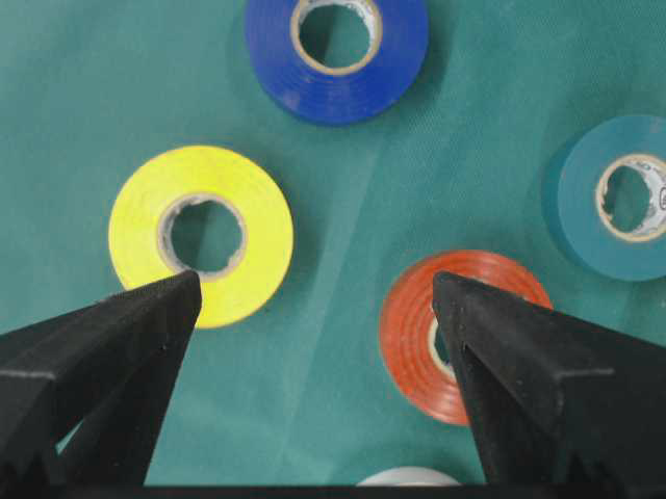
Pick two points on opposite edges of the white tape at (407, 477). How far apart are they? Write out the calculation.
Actual size: about 3.5 cm
Opposite edges: (369, 476), (451, 476)
Size in the image = 451 - 369 = 82 px
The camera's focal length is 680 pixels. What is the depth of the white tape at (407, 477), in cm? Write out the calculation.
Distance = focal length * actual size / size in the image = 680 * 3.5 / 82 = 29.0 cm
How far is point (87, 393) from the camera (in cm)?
9.6
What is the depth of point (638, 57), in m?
0.287
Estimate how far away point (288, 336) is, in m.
0.289
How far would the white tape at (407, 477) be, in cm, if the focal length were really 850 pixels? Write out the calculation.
Distance = focal length * actual size / size in the image = 850 * 3.5 / 82 = 36.3 cm
